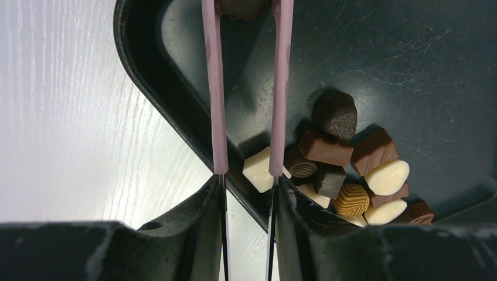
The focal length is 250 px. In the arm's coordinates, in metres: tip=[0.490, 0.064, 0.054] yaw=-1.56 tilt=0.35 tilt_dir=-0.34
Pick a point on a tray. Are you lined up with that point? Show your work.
Tray: at (402, 52)
Where the gripper would land: (242, 138)
Offset right in the image ≈ 0.107 m
Offset up in the image ≈ 0.057 m
Image right, in the arm's axes = (cos(yaw), sin(yaw)) = (cos(-1.56), sin(-1.56)) = (0.011, -1.000)
Image up, in the arm's axes = (-sin(yaw), cos(yaw)) = (1.000, 0.011)
Move = offset right × image right + offset up × image up = 0.107 × (0.011, -1.000) + 0.057 × (1.000, 0.011) = (0.058, -0.106) m
Target = tip + move = (0.490, 0.064) + (0.058, -0.106) = (0.548, -0.042) m
Distance to move = √(0.058² + (-0.106)²) = 0.121 m
Lined up (within 0.02 m)? 0.121 ≥ 0.02, so no
